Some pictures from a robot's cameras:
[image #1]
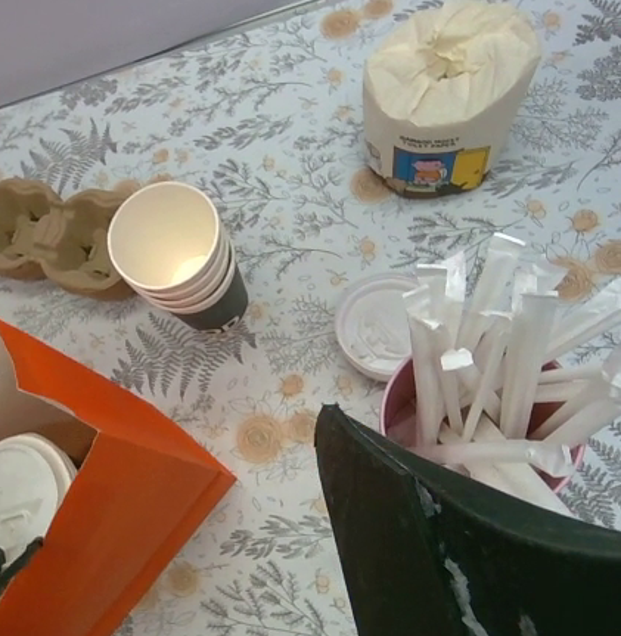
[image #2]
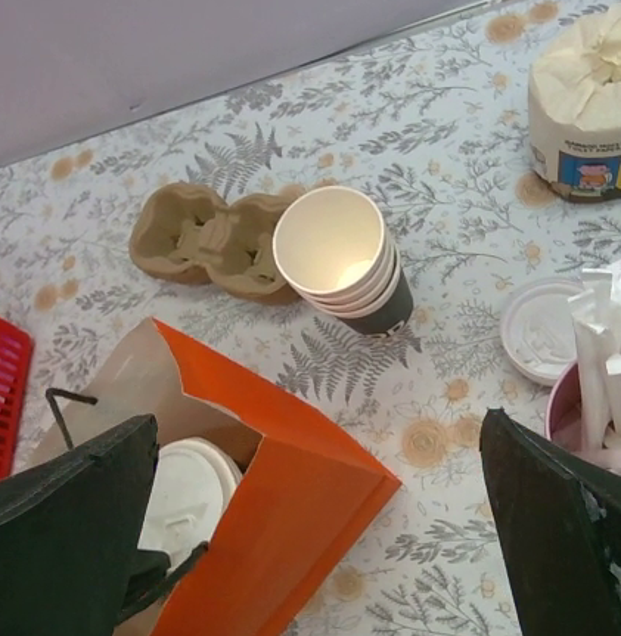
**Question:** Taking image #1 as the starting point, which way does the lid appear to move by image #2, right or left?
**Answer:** Right.

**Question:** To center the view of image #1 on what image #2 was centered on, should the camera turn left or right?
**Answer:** Left.

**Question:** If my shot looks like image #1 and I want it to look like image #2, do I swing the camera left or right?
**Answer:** Left.

